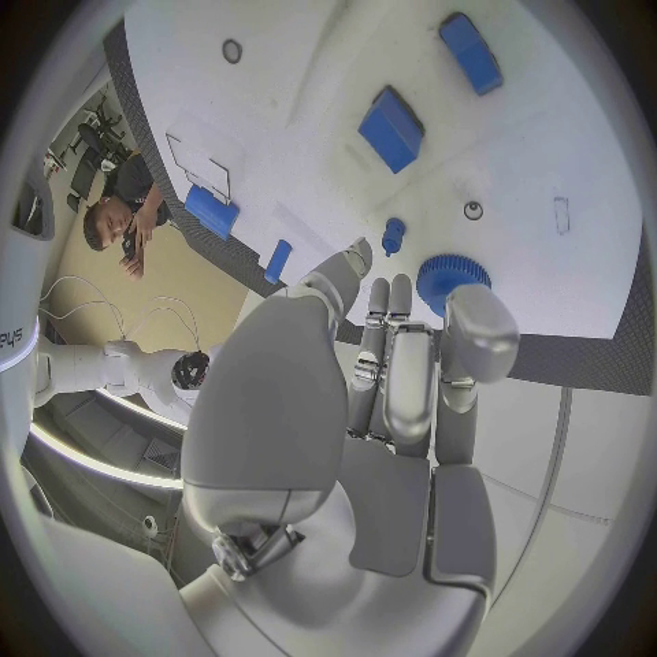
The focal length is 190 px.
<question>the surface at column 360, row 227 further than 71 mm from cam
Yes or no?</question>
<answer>Yes</answer>
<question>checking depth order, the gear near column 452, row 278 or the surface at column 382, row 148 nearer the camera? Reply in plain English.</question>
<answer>Of the two, the gear near column 452, row 278 and the surface at column 382, row 148, the one nearest the camera is the surface at column 382, row 148.</answer>
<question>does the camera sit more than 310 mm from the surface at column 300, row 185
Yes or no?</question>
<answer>No</answer>
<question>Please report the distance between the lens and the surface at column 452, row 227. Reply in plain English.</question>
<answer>In this image, the depth of the surface at column 452, row 227 is roughly 96 mm.</answer>
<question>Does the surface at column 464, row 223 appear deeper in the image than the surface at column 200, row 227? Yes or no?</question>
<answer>No</answer>
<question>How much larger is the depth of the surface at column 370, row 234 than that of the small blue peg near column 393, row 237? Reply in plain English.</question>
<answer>Behind the small blue peg near column 393, row 237, at a greater camera distance, sits the surface at column 370, row 234, by 30 mm.</answer>
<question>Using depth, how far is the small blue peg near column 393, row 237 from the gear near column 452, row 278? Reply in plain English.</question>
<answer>A string stretched from the small blue peg near column 393, row 237 to the gear near column 452, row 278 would measure 51 mm.</answer>
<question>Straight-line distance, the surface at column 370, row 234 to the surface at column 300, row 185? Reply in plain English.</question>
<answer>Straight-line distance, the surface at column 370, row 234 to the surface at column 300, row 185: 63 mm.</answer>
